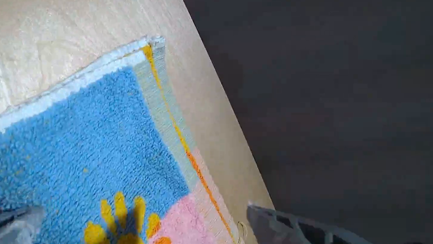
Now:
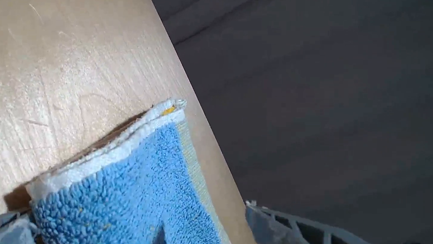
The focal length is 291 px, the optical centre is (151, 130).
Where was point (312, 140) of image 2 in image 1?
[343, 69]
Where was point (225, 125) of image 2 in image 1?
[252, 51]
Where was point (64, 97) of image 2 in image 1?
[20, 48]
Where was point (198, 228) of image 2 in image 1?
[157, 166]
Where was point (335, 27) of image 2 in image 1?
out of view
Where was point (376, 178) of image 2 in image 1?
[408, 114]
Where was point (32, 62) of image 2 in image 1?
out of view
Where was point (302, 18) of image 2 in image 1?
out of view
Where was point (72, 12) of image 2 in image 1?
out of view
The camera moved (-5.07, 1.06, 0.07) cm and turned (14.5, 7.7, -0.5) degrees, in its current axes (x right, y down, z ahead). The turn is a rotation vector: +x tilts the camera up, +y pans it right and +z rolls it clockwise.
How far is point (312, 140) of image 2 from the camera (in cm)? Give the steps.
In image 1: (343, 69)
Lens distortion: too large to triangulate
Estimated depth ≈ 79.5 cm
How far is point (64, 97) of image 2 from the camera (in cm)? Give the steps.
In image 1: (20, 48)
Lens distortion: small
With the camera's turn undone = (20, 48) rotated by (-14.5, -7.7, 0.5) degrees = (-24, 119)
Shift in x = -24 − 64 = -88 px
Pixels from centre = -24 − 151 = -175 px
Depth = (focal length × move right − pixels from centre × move ahead) / shift = (291 × (-5.07) − (-175) × 0.07) / (-88) = (-1475.37 − (-12.25)) / (-88) = -1463.12 / (-88) = 16.6 cm
